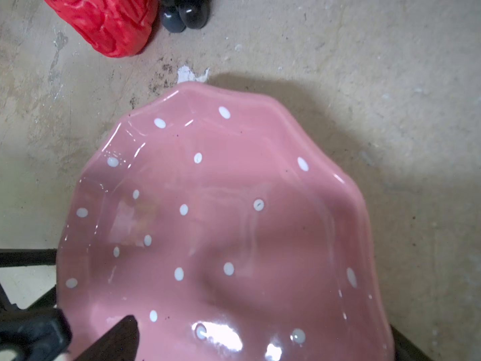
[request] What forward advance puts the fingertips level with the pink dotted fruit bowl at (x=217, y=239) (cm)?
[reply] 3.7 centimeters
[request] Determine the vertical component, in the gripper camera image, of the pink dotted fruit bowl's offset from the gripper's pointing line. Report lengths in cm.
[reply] up 1.7 centimeters
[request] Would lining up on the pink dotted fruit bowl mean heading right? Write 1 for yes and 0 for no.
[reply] 0
